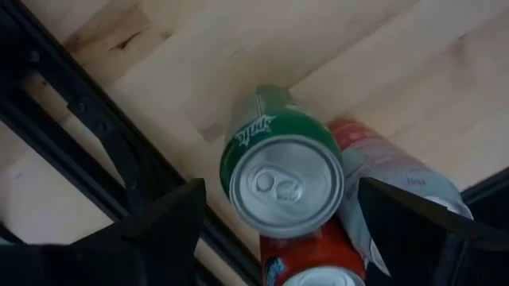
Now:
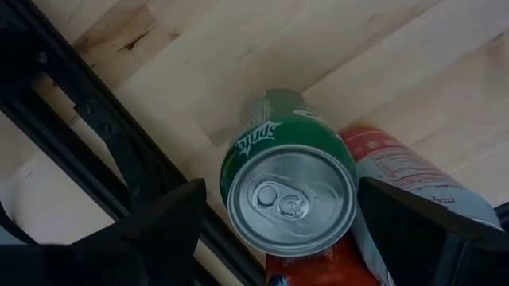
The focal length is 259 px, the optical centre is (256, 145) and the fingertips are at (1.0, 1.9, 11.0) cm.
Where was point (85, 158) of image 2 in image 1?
[79, 156]
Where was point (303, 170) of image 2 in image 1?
[296, 158]
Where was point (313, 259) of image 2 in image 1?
[304, 240]
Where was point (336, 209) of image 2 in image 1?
[325, 191]
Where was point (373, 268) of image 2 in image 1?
[357, 245]
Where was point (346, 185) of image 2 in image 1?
[334, 170]
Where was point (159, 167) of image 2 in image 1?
[154, 164]
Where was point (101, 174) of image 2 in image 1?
[96, 173]
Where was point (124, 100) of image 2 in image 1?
[117, 99]
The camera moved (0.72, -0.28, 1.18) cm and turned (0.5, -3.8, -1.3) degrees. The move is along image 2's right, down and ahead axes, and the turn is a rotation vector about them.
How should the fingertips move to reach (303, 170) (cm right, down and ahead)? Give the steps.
Match in image 1: (296, 158)
Lens distortion: small, but there's too little parallax to triangulate reliably
Depth ≈ 10.7 cm
Right of the camera = (x − centre x) × depth / focal length = (303 − 256) × 10.7 / 259 = 1.9 cm
Down from the camera = (y − centre y) × depth / focal length = (170 − 145) × 10.7 / 259 = 1.0 cm
Offset = (right, down, depth) − fingertips = (1.9, 1.0, 10.7) − (1.0, 1.9, 11.0) = (0.9, -0.9, -0.3) cm
Between the fingers? yes
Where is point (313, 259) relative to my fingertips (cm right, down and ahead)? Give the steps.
Match in image 1: (304, 240)
Lens distortion: small
With the camera's turn undone = (304, 240) rotated by (-0.5, 3.8, 1.3) degrees = (320, 245)
Parallax in y = 245 − 259 = -14 px
Pixels from centre = 245 − 145 = 100 px
Depth = (focal length × move down − pixels from centre × move ahead) / parallax = (259 × (-0.28) − 100 × 1.18) / (-14) = (-72.52 − 118) / (-14) = -190.52 / (-14) = 13.6 cm
Right of the camera = (x − centre x) × depth / focal length = (313 − 256) × 13.6 / 259 = 3.0 cm
Down from the camera = (y − centre y) × depth / focal length = (259 − 145) × 13.6 / 259 = 6.0 cm
Offset = (right, down, depth) − fingertips = (3.0, 6.0, 13.6) − (1.0, 1.9, 11.0) = (2.0, 4.1, 2.6) cm
Between the fingers? no
